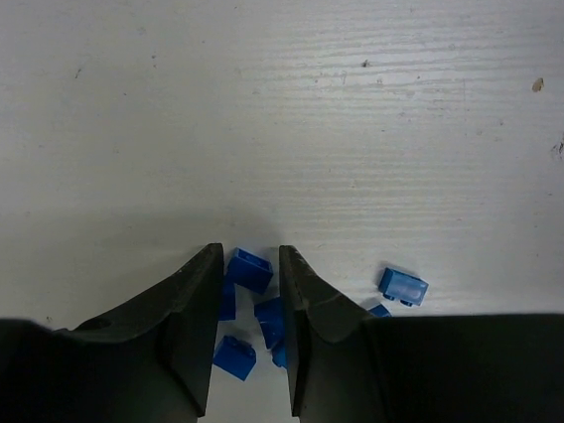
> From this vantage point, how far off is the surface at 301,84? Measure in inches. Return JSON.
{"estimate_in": 5.9}
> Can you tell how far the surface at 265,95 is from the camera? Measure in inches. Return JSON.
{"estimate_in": 5.9}
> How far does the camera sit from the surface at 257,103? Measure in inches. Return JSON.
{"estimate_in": 5.9}
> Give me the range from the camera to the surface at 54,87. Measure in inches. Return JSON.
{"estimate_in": 5.6}
